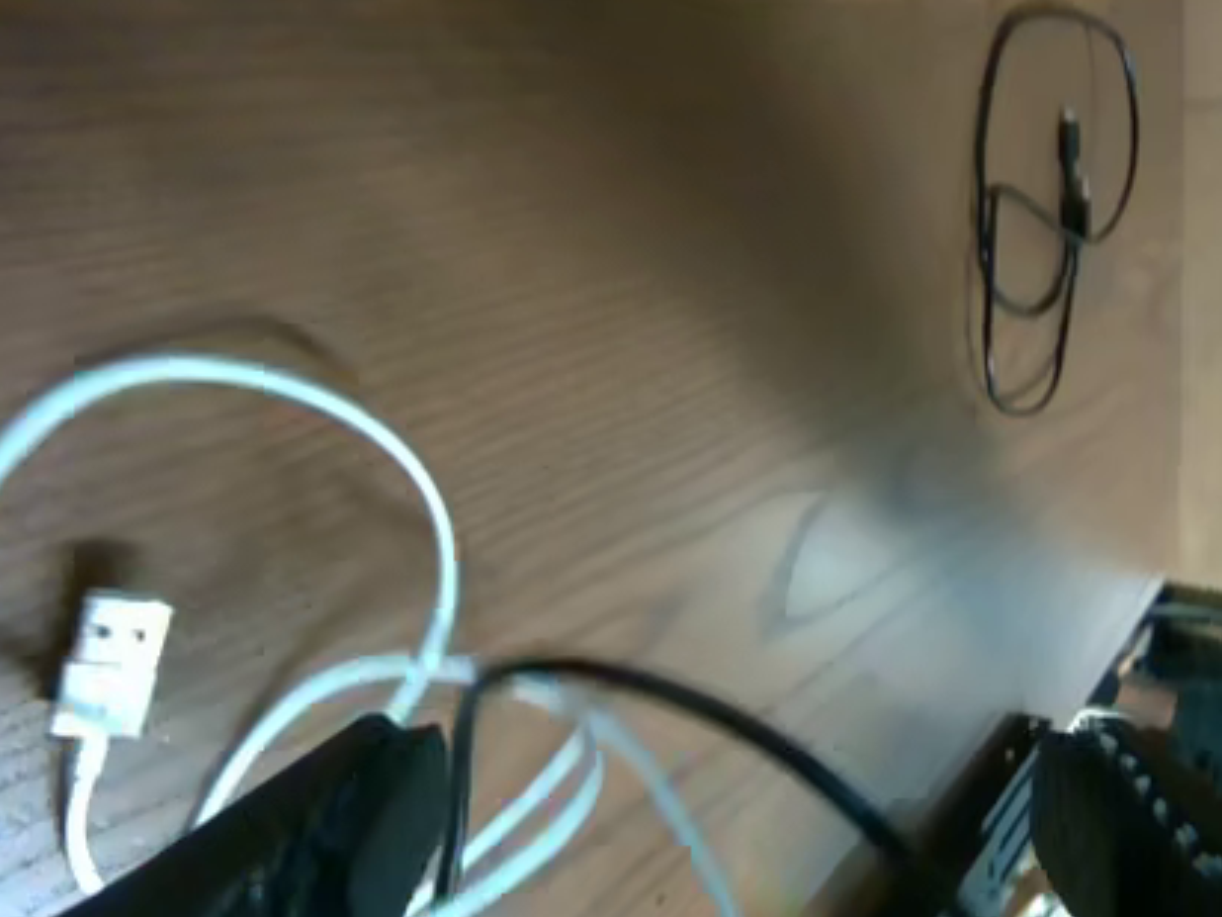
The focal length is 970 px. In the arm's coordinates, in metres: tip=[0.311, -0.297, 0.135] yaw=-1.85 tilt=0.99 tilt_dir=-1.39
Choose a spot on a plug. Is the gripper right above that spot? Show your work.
Plug: pixel (108, 672)
Where the gripper would land: (120, 570)
Gap right in the picture ≈ -0.003 m
Gap up in the picture ≈ -0.020 m
Picture right, in the arm's axes = (cos(yaw), sin(yaw)) = (cos(-1.85), sin(-1.85)) = (-0.276, -0.961)
Picture up, in the arm's axes = (-sin(yaw), cos(yaw)) = (0.961, -0.276)
Move = gap right × picture right + gap up × picture up = -0.003 × (-0.276, -0.961) + (-0.020) × (0.961, -0.276) = (-0.018, 0.008) m
New position = tip + move = (0.311, -0.297) + (-0.018, 0.008) = (0.293, -0.289) m
Distance to move = √((-0.018)² + 0.008²) = 0.01970 m
Lined up (within 0.02 m)? 0.01970 < 0.02, so yes
